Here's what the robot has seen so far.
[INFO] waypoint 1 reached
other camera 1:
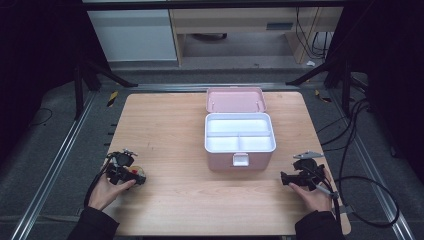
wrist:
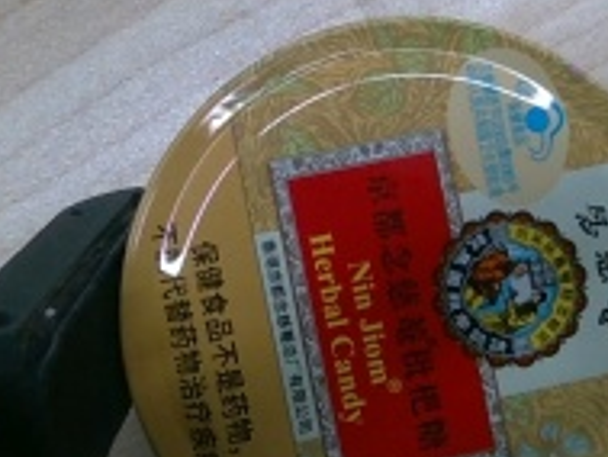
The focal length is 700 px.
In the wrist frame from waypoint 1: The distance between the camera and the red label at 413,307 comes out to 74 millimeters.
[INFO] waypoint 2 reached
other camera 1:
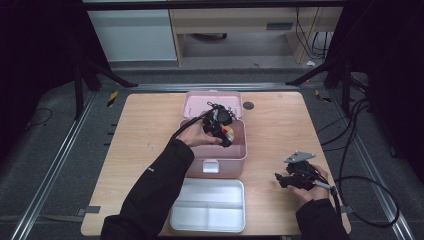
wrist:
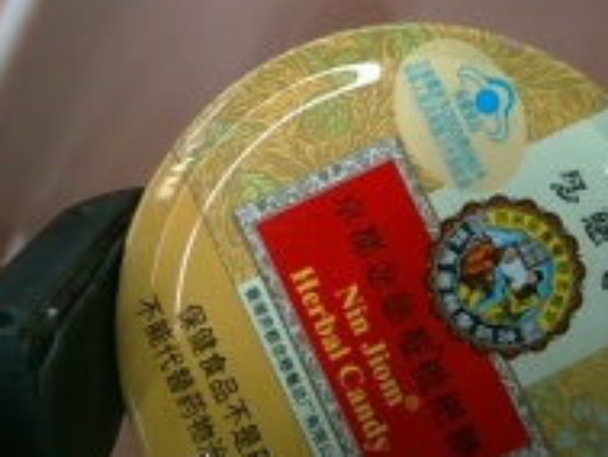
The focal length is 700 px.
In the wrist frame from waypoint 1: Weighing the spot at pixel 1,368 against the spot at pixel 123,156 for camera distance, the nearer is the spot at pixel 1,368.
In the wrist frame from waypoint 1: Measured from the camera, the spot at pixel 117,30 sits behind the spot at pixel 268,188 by 38 millimeters.
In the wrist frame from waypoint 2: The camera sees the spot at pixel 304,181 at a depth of 77 millimeters.
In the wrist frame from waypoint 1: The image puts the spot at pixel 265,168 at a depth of 74 millimeters.
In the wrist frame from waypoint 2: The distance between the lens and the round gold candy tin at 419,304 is 76 millimeters.
